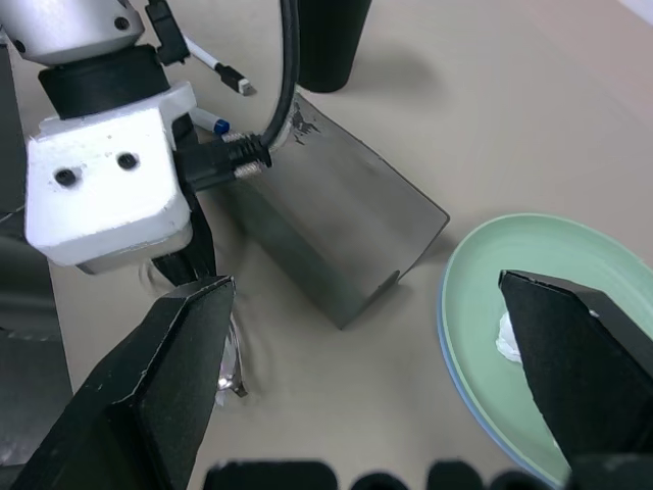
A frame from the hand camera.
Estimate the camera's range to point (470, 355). about 25.8 cm
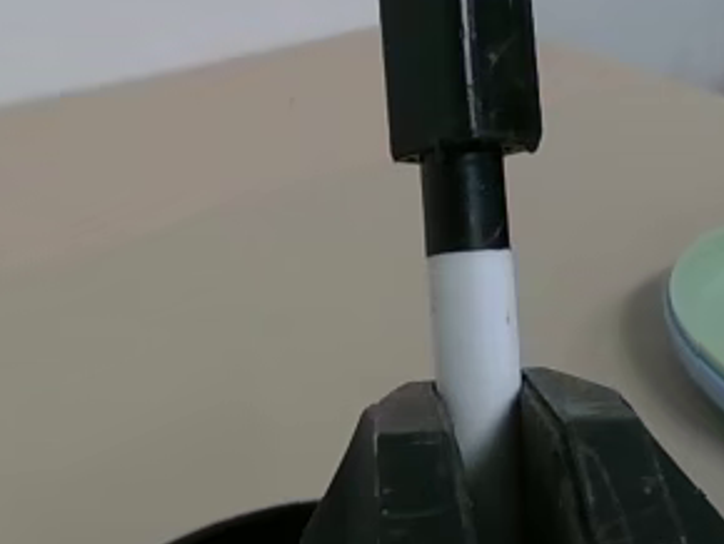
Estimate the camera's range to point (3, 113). about 60.0 cm
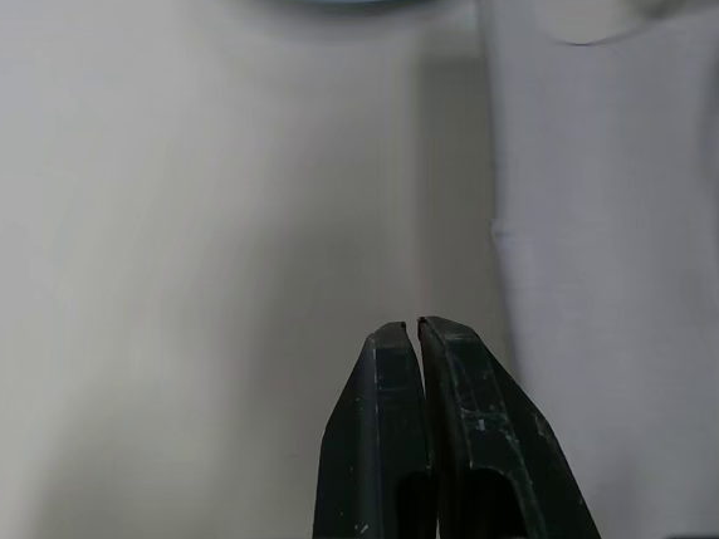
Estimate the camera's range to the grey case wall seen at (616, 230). about 13.2 cm
